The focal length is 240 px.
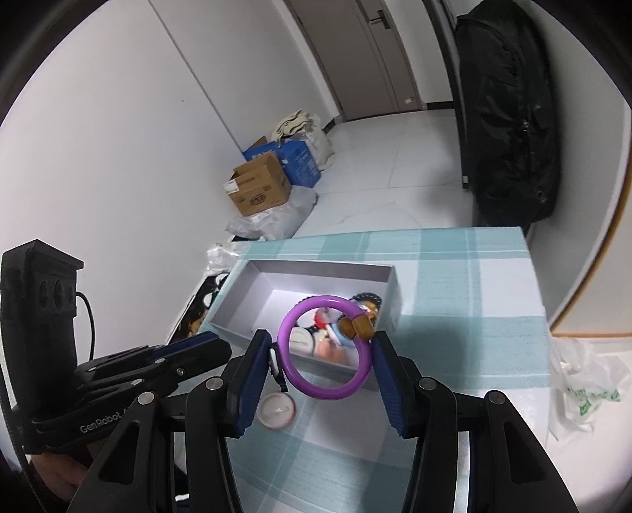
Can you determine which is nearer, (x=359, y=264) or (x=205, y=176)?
(x=359, y=264)

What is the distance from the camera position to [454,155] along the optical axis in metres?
1.12

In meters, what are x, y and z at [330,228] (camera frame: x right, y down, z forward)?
(0.039, -0.204, 1.088)

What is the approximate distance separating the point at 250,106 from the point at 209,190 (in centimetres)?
66.8

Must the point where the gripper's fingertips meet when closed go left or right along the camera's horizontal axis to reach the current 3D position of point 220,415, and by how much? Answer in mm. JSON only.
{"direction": "left", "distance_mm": 34}

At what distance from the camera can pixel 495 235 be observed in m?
0.24

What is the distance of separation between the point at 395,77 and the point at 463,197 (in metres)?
1.63

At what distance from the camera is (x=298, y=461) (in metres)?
0.17

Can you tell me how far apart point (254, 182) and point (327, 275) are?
37.48 inches

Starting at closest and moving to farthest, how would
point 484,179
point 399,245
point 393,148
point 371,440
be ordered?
point 371,440, point 399,245, point 484,179, point 393,148

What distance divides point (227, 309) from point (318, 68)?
2.48m

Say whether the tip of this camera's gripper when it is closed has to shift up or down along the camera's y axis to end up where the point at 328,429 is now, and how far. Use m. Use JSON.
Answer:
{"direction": "down", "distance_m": 0.104}

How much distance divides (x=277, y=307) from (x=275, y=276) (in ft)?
0.13

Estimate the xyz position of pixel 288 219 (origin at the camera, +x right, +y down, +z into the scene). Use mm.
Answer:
(-157, -251, 1099)

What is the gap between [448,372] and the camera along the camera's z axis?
0.18m

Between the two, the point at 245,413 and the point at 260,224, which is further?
the point at 260,224

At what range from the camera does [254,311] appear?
11.94 inches

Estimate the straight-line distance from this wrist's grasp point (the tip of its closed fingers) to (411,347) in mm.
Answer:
120

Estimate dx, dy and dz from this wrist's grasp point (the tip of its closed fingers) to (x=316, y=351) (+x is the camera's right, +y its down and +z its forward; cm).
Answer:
(-0.7, 4.3, 11.0)

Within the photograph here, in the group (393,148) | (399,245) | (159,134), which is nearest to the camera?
(399,245)

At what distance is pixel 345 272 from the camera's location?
0.24m

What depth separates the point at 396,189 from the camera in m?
1.10

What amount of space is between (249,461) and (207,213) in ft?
3.72

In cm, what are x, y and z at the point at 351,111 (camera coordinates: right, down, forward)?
(29.7, -165.1, 207.6)

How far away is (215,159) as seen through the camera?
42.32 inches

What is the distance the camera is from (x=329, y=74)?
1.79 m

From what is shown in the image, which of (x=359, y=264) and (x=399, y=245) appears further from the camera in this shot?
(x=399, y=245)
